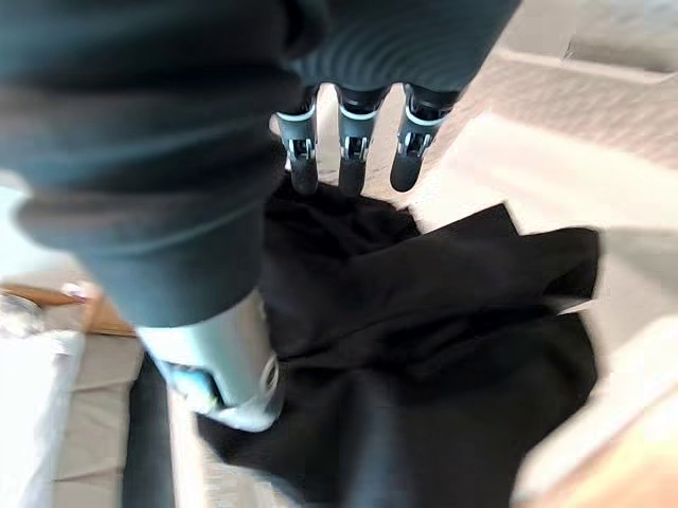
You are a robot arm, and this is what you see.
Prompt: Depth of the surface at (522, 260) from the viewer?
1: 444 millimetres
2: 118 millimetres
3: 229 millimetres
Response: 3

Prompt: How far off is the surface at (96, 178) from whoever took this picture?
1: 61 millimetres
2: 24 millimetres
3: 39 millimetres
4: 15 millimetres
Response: 1

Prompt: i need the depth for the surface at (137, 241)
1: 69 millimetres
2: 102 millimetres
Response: 1

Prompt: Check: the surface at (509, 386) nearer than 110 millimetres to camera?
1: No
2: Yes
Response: 1

